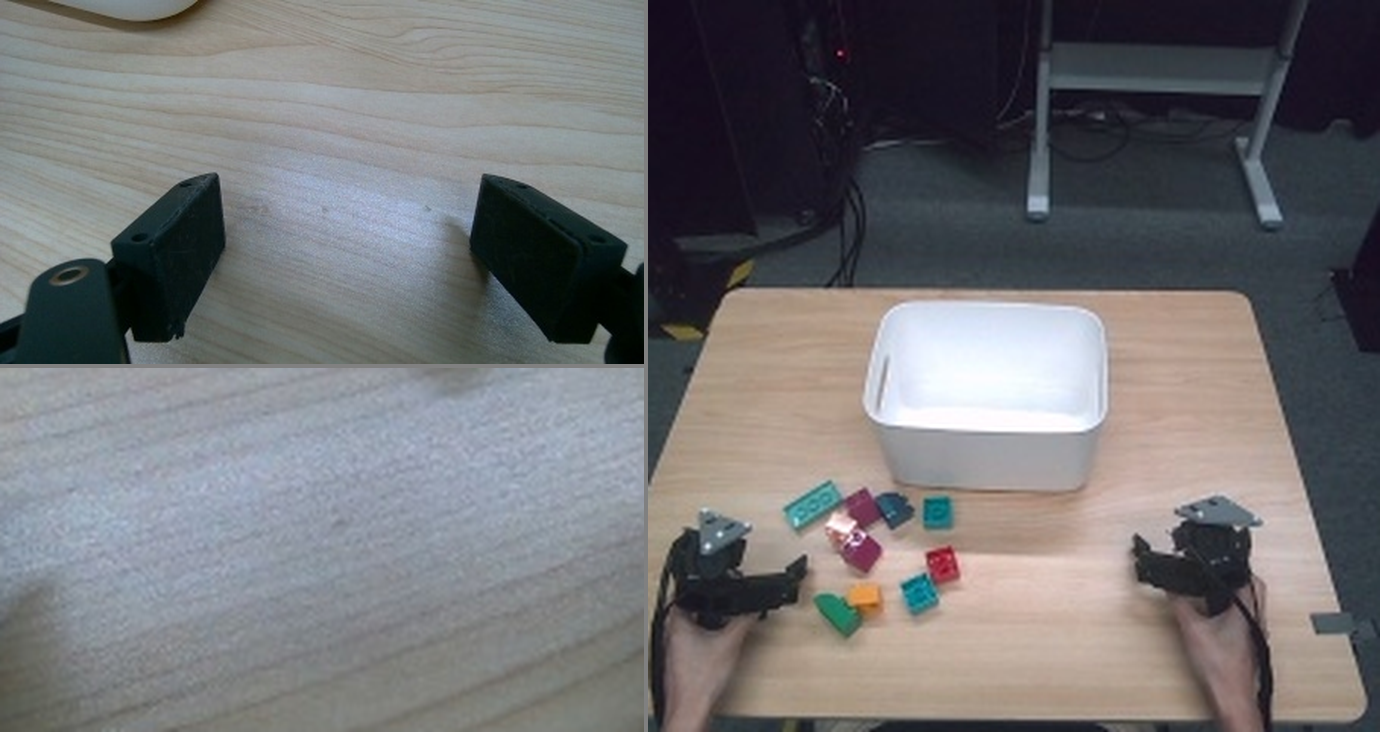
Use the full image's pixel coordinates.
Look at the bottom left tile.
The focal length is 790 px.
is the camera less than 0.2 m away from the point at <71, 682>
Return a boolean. true
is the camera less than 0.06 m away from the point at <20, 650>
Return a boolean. false
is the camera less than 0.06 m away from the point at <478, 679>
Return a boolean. false
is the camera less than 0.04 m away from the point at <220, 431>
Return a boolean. false
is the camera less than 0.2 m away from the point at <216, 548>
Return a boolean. true
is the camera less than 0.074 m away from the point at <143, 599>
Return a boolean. false
